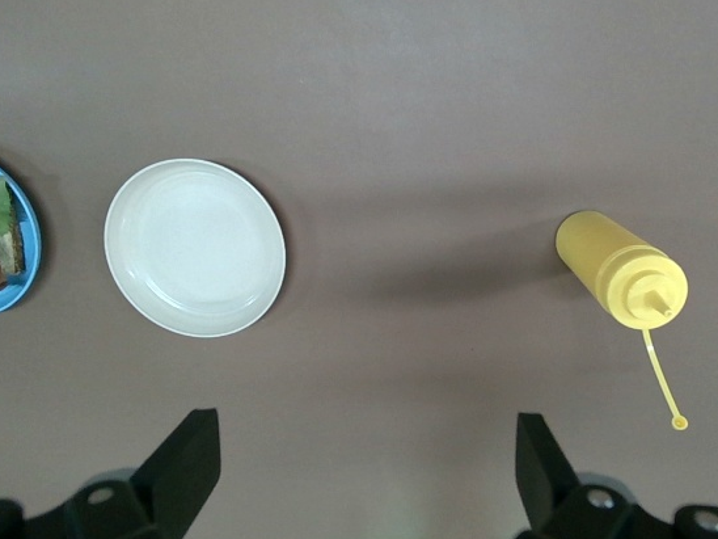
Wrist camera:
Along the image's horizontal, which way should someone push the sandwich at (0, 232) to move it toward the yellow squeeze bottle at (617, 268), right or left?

Right.

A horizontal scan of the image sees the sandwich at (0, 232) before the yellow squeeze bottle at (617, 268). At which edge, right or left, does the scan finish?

Right.

